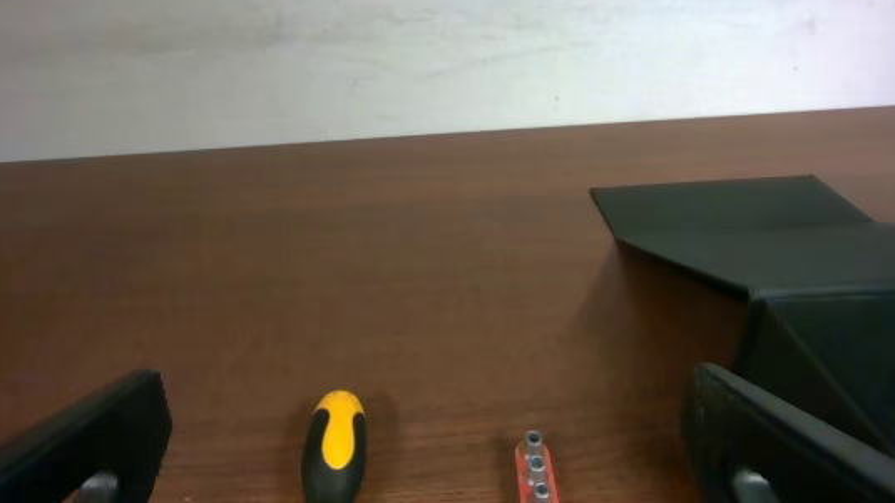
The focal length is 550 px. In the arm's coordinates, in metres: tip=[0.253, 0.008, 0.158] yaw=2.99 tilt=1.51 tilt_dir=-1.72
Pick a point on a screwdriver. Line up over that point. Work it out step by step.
Screwdriver: pixel (335, 450)
Going straight down, the gripper lands: below the image
Offset right in the image: about -0.049 m
Offset up in the image: about 0.091 m
Image right, in the arm's axes = (cos(yaw), sin(yaw)) = (cos(2.99), sin(2.99)) = (-0.989, 0.151)
Image up, in the arm's axes = (-sin(yaw), cos(yaw)) = (-0.151, -0.989)
Move = offset right * image right + offset up * image up = -0.049 * (-0.989, 0.151) + 0.091 * (-0.151, -0.989) = (0.035, -0.097) m
Goal = tip + move = (0.253, 0.008) + (0.035, -0.097) = (0.288, -0.089) m
Distance to move = sqrt(0.035^2 + (-0.097)^2) = 0.103 m
Lined up before moving (within 0.02 m)? 0.103 >= 0.02, so no
